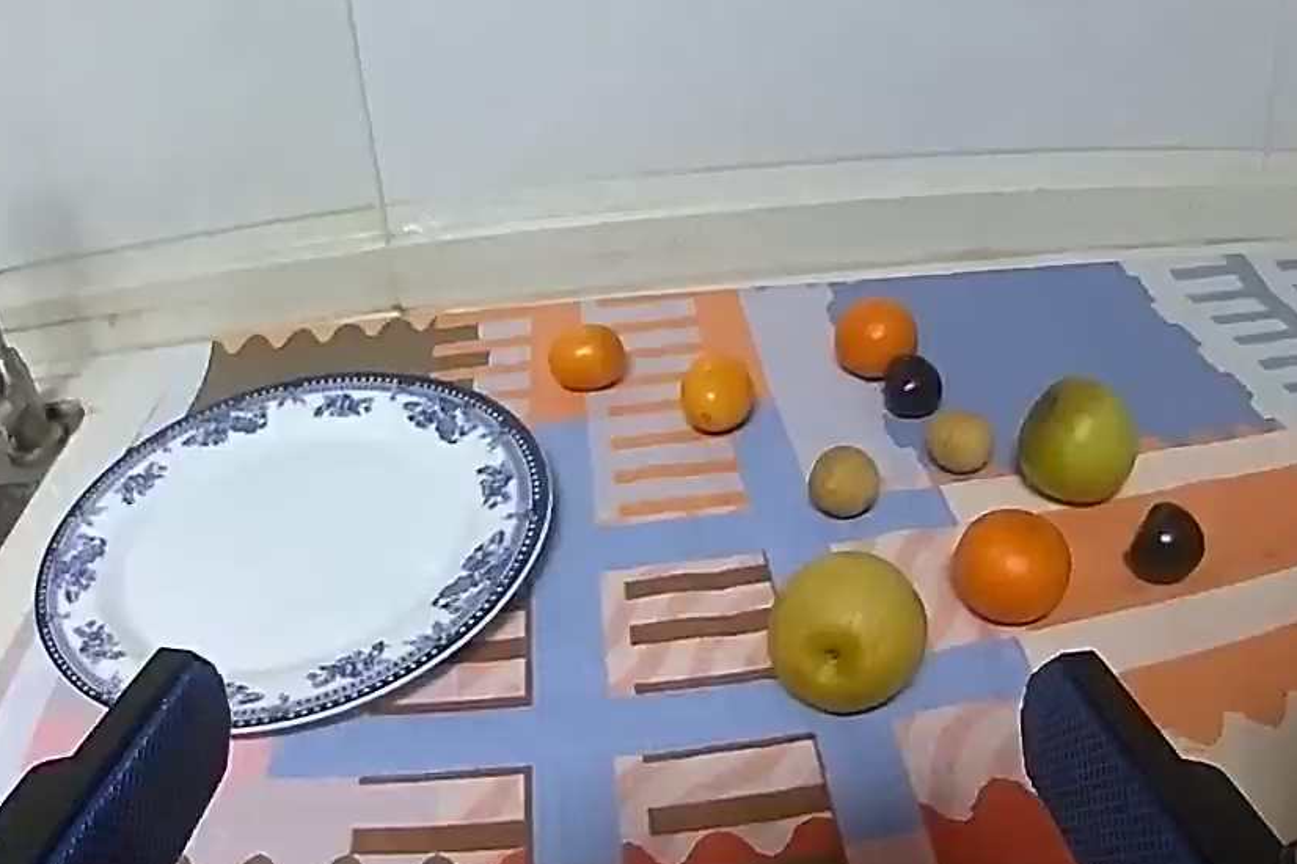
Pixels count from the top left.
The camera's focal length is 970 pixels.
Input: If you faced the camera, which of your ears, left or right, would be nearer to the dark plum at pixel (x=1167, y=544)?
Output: Left.
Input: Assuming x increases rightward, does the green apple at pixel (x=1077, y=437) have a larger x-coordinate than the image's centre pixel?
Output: Yes.
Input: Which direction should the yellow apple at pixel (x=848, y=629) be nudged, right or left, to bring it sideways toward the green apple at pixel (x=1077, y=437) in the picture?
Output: Right.
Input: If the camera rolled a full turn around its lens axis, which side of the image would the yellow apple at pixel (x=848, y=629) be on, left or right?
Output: Right.
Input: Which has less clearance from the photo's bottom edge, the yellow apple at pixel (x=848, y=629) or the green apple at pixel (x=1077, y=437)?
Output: The yellow apple.
